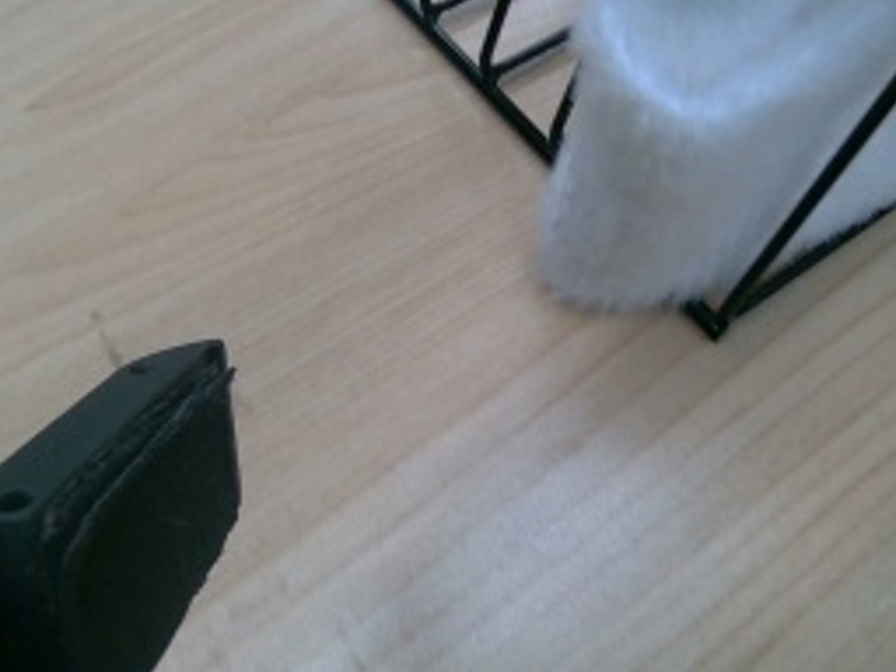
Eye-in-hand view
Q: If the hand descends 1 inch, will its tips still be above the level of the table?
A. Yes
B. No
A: A.
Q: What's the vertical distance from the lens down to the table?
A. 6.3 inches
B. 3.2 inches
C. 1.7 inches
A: A.
